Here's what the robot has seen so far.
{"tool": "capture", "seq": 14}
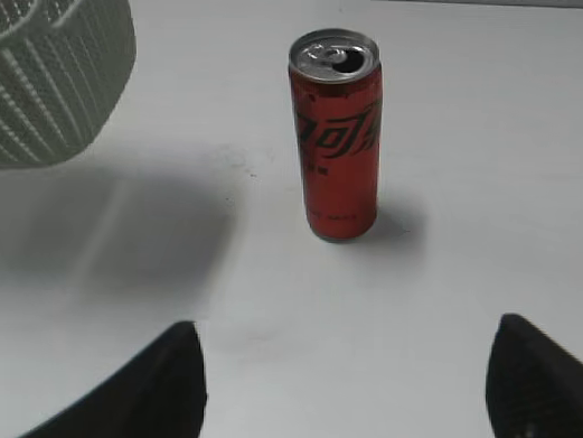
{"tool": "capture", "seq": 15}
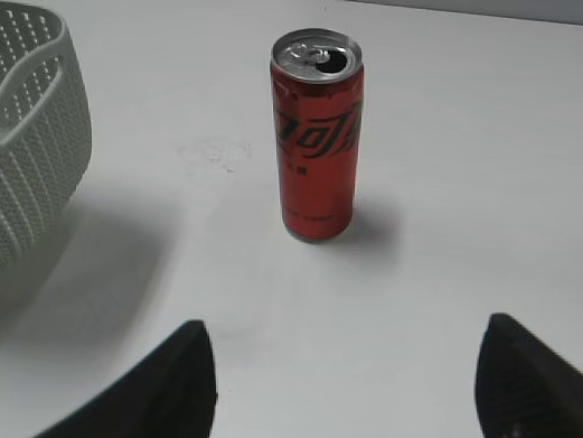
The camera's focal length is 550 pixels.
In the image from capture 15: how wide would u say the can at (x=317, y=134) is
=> 51 millimeters
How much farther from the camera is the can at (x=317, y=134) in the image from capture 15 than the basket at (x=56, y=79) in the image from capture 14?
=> 49 millimeters
